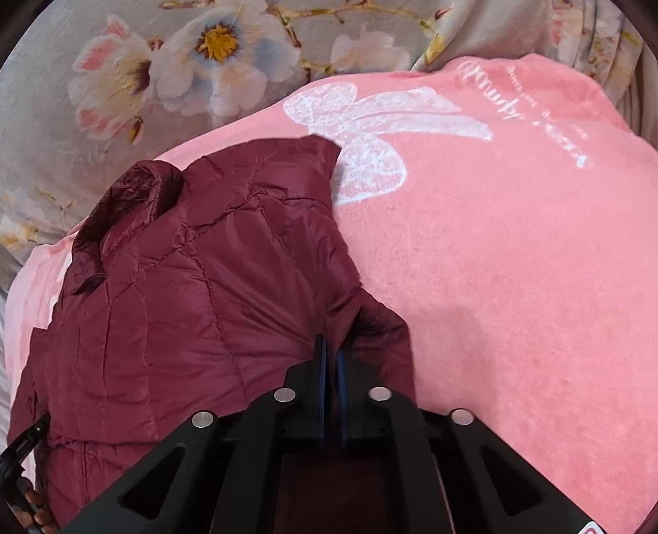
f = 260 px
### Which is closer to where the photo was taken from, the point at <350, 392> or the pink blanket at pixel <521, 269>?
the point at <350, 392>

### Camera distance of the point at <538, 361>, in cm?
8.2 centimetres

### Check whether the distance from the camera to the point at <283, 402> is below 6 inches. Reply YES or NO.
YES

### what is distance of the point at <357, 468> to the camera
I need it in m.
0.078 metres

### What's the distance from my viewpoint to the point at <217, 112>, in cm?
35.2 centimetres

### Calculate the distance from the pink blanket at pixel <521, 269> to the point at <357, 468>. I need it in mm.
121 millimetres

